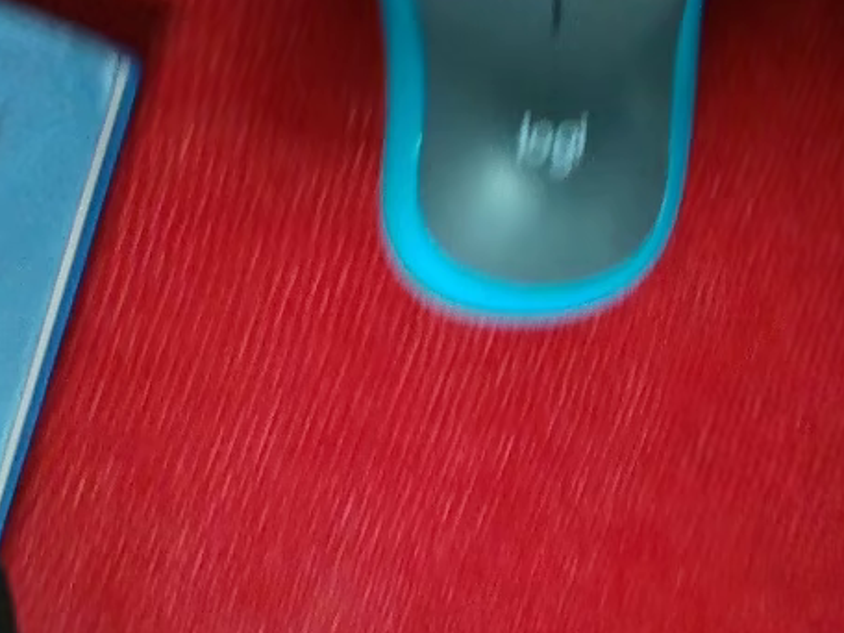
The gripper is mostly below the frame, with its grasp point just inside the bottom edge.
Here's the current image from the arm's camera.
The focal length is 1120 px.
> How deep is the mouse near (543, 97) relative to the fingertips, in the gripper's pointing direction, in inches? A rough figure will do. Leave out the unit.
3
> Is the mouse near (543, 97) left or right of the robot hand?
right
